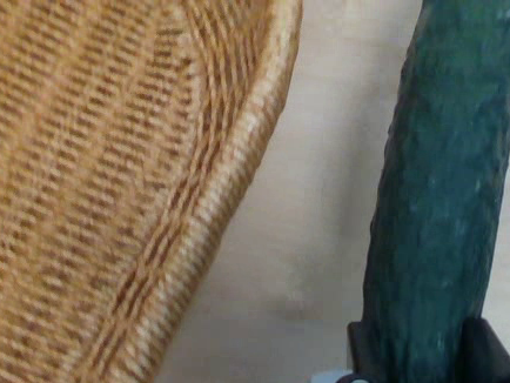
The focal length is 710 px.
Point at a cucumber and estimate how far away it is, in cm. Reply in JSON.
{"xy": [434, 229], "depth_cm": 18.5}
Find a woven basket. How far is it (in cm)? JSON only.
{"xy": [99, 129], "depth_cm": 28.2}
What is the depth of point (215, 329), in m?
0.26
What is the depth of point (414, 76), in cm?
19.6
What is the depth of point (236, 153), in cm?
19.7
